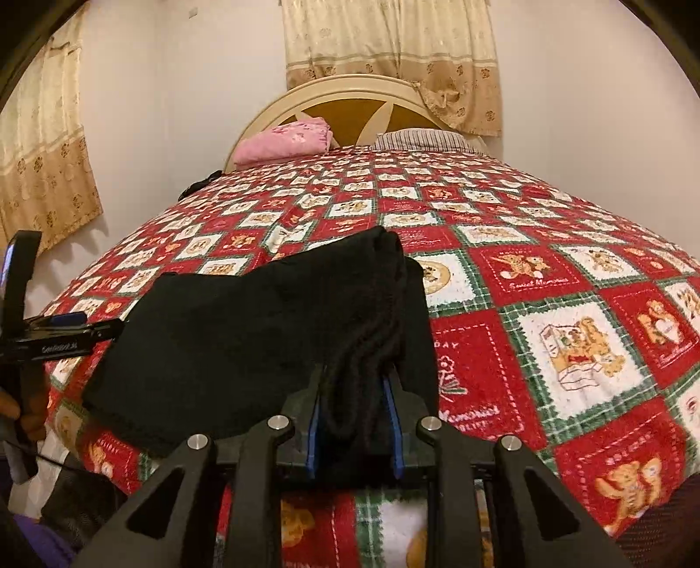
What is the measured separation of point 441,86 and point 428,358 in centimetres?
191.9

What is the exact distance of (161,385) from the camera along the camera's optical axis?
0.458ft

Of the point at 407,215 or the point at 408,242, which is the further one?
the point at 407,215

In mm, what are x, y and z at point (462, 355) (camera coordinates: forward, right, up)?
(136, 60, -30)

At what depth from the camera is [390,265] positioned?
7.00 inches

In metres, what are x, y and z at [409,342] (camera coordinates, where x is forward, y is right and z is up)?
(0.140, 0.030, -0.022)

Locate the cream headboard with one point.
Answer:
[350, 96]

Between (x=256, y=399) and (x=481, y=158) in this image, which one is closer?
(x=256, y=399)

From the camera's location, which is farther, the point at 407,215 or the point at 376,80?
the point at 376,80

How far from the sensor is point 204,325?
17.3 cm

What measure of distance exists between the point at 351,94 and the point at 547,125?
142.2 cm

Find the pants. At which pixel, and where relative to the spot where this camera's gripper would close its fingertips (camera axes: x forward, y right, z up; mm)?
[241,341], offset (27, -71, 11)

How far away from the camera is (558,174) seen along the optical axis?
144.8 centimetres

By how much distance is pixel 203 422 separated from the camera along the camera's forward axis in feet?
0.399

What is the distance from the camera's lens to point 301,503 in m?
0.098

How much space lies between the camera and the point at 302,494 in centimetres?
10.2

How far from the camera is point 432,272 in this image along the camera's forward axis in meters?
0.204

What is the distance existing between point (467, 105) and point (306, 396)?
1935 millimetres

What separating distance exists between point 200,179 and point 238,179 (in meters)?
1.065
